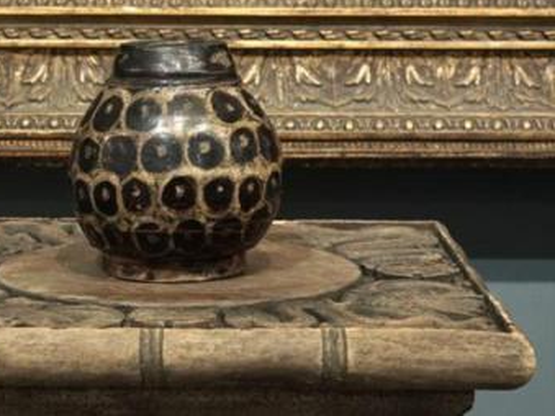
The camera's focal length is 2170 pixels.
Input: Please estimate the real-world length of the jar mouth, taking its longest visible dimension.
a) 0.01 m
b) 0.11 m
c) 0.03 m
d) 0.05 m
Output: b) 0.11 m
Input: From the image, estimate how long the jar base really is.
a) 0.13 m
b) 0.03 m
c) 0.07 m
Output: a) 0.13 m
Input: I'm wondering whether the dark glazed jar at (x=175, y=164) is less wide than 0.25 m.
a) Yes
b) No
Output: a) Yes
